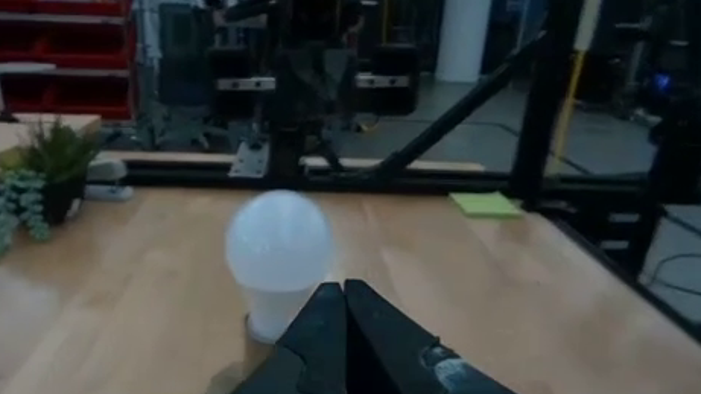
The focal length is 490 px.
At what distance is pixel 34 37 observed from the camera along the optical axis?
9.551 ft

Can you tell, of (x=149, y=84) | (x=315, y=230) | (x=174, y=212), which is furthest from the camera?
(x=149, y=84)

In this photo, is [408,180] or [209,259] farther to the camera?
[408,180]

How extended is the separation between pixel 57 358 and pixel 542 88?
0.656m

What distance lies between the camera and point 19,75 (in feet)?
9.393

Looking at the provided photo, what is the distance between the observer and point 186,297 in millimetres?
431

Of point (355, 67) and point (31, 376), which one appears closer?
point (31, 376)

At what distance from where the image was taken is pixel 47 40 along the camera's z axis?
114.90 inches

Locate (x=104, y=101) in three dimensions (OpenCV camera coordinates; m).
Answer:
(-1.576, -0.614, 3.031)

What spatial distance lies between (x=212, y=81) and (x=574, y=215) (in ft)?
1.869

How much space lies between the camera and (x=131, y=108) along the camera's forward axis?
10.120 feet

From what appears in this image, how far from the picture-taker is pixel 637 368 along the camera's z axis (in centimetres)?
40.4

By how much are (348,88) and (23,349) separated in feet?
1.068

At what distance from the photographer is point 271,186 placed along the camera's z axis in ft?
2.324

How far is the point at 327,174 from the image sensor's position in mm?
735

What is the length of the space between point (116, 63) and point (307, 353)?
131.57 inches

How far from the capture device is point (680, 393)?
382 mm

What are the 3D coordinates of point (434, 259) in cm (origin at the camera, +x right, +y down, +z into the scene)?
(9.0, 6.9, 55.0)

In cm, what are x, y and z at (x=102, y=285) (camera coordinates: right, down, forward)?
(-23.0, 8.2, 43.2)

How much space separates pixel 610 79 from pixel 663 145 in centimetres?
485.4

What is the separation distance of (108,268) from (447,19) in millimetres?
4937

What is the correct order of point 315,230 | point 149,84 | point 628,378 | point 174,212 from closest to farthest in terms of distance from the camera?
point 315,230 < point 628,378 < point 174,212 < point 149,84

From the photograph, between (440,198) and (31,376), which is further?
(440,198)
